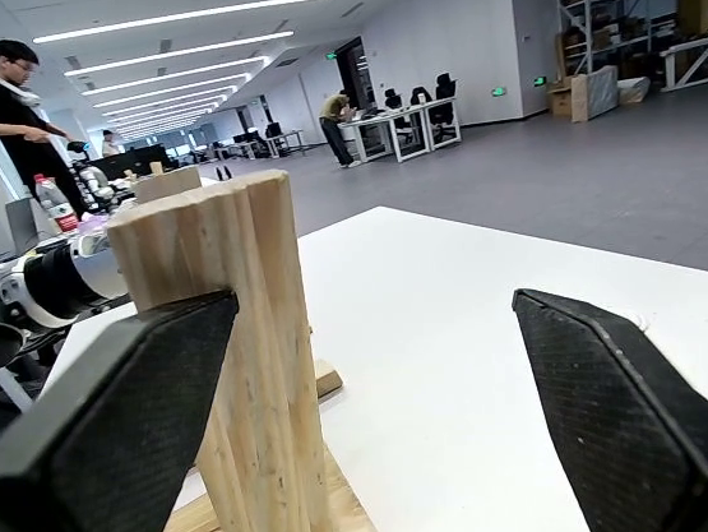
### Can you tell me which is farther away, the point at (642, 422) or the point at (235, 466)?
the point at (235, 466)

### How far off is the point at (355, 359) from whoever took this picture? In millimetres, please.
414 millimeters

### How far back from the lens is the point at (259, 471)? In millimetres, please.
131 millimeters

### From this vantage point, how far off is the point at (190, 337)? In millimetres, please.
79 millimeters

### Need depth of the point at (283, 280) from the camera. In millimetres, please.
119 millimeters

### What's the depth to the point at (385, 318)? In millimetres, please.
474 millimeters

